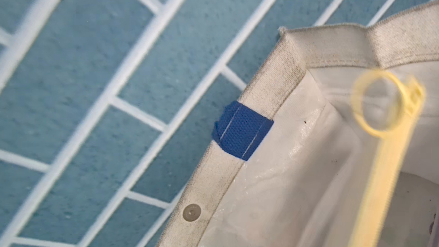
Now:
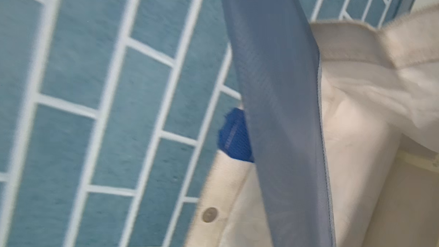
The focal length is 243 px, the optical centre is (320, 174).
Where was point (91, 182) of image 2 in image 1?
[118, 95]
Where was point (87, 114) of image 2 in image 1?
[147, 4]
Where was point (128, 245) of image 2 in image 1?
[132, 189]
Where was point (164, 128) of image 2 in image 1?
[229, 64]
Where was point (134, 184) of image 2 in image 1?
[168, 118]
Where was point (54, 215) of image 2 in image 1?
[55, 118]
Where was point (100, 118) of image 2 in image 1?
[161, 17]
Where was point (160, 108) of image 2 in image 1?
[235, 37]
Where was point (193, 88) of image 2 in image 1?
[279, 30]
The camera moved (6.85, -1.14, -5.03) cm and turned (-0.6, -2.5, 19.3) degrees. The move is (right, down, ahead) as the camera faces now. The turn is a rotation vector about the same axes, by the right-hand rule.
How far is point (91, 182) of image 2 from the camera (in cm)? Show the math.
Match in image 1: (118, 95)
Lens distortion: small
Corrected for the turn = (118, 95) rotated by (0.6, 2.5, -19.3) degrees = (120, 162)
Parallax in x = 120 - 91 = 29 px
Pixels from centre = 120 - 320 = -200 px
Depth = (focal length * move right - pixels from centre * move ahead) / parallax = (243 * 6.85 - (-200) * (-5.03)) / 29 = (1664.55 - 1006) / 29 = 658.55 / 29 = 22.7 cm
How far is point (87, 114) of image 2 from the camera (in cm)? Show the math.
Match in image 1: (147, 4)
Lens distortion: small, but non-square pixels can throw off triangulation
Estimated depth ≈ 19.8 cm
